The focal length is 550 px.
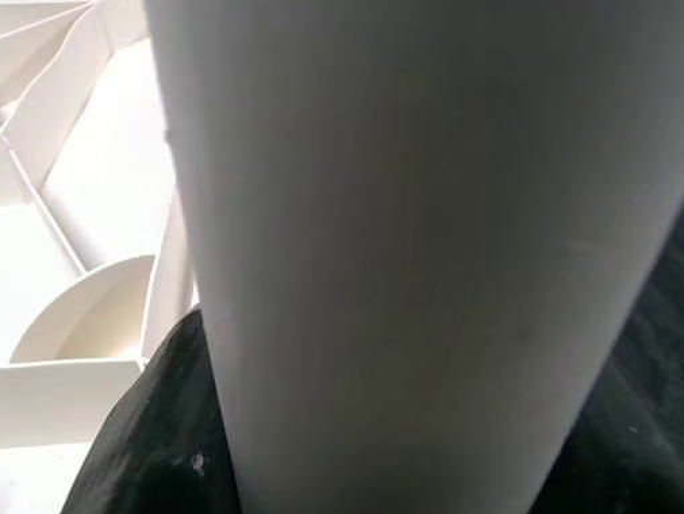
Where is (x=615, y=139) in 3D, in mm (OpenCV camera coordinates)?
(22, -9, 45)

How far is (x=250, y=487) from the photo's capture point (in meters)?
0.061

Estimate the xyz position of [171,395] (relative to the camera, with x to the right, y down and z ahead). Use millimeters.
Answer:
(-19, 16, 61)

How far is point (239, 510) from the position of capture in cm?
6.5

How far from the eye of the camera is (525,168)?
0.045 metres

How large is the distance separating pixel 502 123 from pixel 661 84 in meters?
0.013

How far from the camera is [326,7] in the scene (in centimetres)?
4.1

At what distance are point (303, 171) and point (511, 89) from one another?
0.018 m

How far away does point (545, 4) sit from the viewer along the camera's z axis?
0.132ft

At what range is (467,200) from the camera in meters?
0.046

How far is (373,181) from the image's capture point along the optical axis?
0.045 m

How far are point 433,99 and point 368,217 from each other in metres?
0.011

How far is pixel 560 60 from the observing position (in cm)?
4.2

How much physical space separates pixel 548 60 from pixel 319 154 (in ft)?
0.062

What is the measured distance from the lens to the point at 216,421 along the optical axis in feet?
0.197

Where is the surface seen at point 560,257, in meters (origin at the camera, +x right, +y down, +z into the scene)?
(0.019, 0.000, 0.049)
